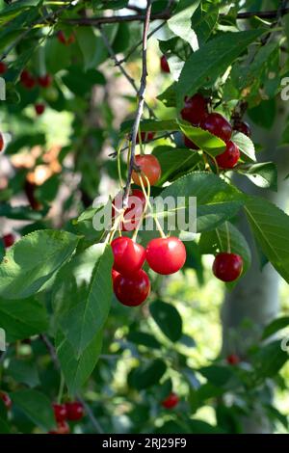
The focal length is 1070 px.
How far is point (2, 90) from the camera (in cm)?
64.4
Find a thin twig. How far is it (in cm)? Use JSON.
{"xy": [77, 395], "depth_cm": 83.5}
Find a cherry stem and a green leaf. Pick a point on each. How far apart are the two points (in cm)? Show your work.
Cherry stem: pixel (150, 207), depth ≈ 50.7 cm
Green leaf: pixel (91, 304), depth ≈ 48.8 cm
Difference in the image plane ≈ 5.2 cm
Depth difference = 50.7 - 48.8 = 1.9 cm
Straight-line distance = sqrt(difference in the image plane^2 + depth difference^2) = sqrt(5.2^2 + 1.9^2) = 5.5 cm
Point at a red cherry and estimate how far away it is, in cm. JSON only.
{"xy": [131, 209], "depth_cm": 51.7}
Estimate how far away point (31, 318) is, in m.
0.67
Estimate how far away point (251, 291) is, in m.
1.08
